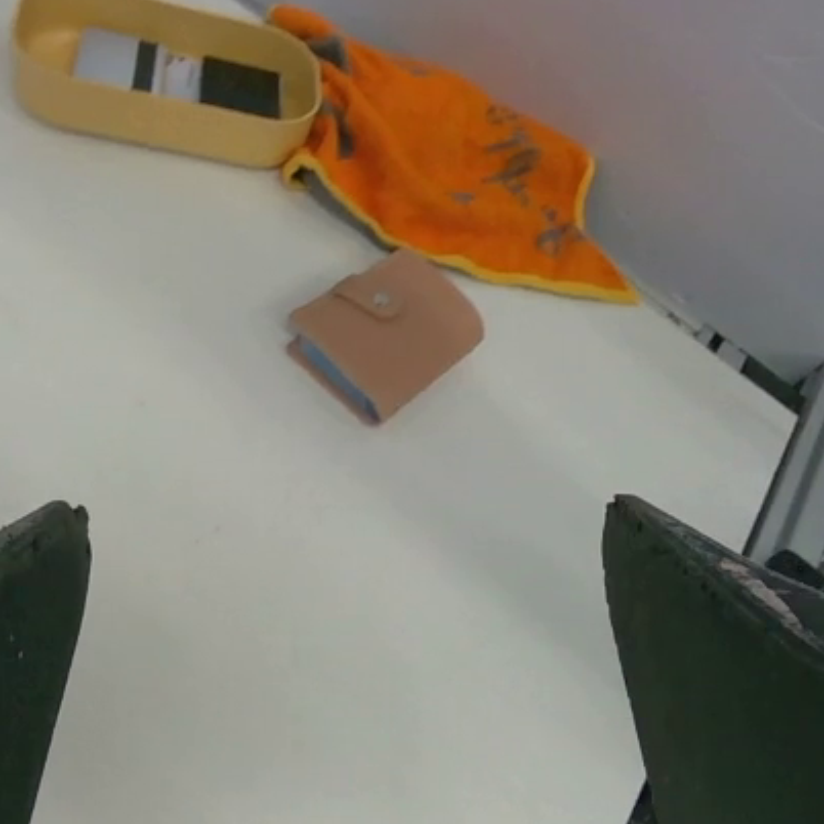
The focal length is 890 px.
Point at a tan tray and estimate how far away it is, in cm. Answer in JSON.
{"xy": [66, 5], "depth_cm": 56.7}
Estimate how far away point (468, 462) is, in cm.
49.7
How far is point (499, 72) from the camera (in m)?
0.683
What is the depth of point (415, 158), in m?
0.598
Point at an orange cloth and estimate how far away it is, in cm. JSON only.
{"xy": [458, 179], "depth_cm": 62.3}
